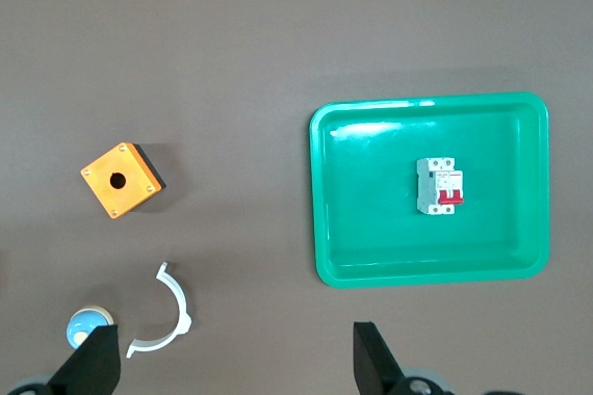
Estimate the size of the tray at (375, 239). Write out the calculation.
Physical size ≈ 33.4 cm
Edge pixels: (313, 196), (547, 183)
Size in the image = √((547 - 313)² + (196 - 183)²) = 234 px
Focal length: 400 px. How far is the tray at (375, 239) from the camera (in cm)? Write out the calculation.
Distance = focal length × physical size / size in the image = 400 × 33.4 / 234 = 57.1 cm
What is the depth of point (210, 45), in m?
0.580
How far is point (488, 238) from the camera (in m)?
0.596
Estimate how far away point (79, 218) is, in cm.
60.1
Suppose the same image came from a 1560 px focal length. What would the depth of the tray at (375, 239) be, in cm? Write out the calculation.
Distance = focal length × physical size / size in the image = 1560 × 33.4 / 234 = 222.7 cm
